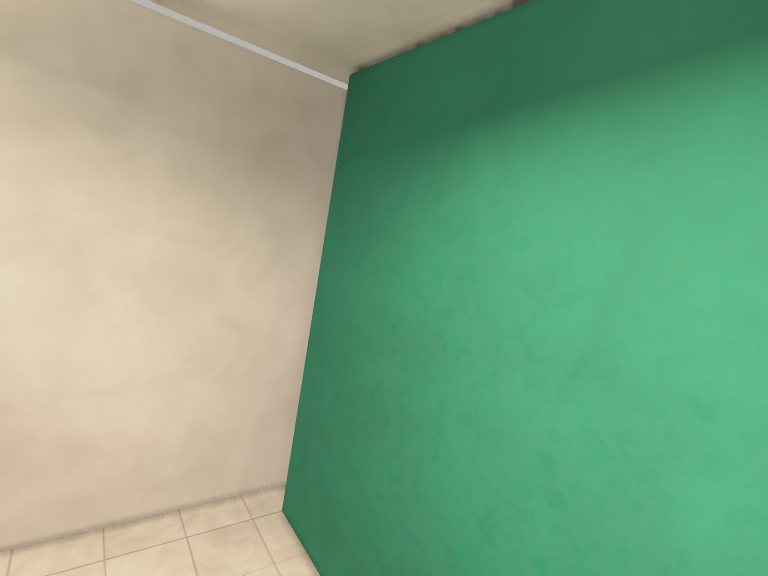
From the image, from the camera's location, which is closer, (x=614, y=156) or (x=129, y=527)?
(x=614, y=156)

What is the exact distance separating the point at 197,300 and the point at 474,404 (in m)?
1.534

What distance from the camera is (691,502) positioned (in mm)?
858

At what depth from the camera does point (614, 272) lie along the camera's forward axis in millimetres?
1010

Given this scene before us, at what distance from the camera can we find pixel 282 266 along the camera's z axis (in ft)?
7.770

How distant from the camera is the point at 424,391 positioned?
5.004 feet

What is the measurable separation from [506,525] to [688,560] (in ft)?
1.532

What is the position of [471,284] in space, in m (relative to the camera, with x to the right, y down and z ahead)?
(0.294, -0.012, 1.376)

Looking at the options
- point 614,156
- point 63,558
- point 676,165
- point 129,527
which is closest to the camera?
point 676,165

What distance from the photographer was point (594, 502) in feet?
3.326

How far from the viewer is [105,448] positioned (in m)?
2.030

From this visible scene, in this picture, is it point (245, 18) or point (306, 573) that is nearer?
point (245, 18)

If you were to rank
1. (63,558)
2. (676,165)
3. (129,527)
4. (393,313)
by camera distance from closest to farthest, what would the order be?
(676,165) → (393,313) → (63,558) → (129,527)

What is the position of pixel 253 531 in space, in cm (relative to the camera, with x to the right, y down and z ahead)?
(-71.8, 133.9, 225.0)

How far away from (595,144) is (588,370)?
0.587 m

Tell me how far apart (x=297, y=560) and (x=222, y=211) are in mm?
1843

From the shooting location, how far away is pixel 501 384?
1.255 metres

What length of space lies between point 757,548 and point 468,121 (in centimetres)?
132.7

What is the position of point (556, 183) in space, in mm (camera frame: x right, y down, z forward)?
(485, -294, 1150)

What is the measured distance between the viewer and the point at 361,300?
190.2 cm

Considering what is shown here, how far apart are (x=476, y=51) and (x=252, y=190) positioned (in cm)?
130.9

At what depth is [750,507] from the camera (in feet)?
2.572

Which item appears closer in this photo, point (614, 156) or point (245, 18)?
point (614, 156)
